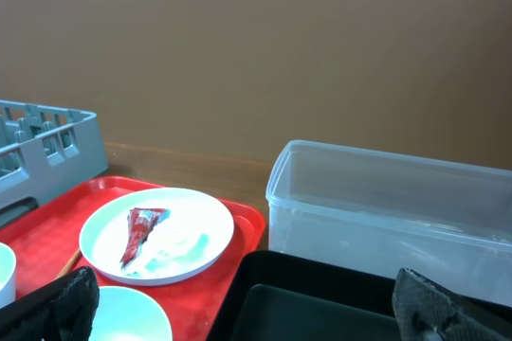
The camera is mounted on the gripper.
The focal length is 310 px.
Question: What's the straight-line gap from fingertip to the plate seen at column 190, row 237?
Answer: About 12.2 inches

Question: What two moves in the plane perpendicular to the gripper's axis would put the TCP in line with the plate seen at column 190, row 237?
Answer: Left by 2.9 inches, then down by 6.7 inches

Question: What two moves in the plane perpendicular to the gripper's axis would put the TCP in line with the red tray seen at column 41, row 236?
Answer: Left by 10.2 inches, then down by 6.5 inches

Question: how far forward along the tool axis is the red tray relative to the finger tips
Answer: About 9.5 inches

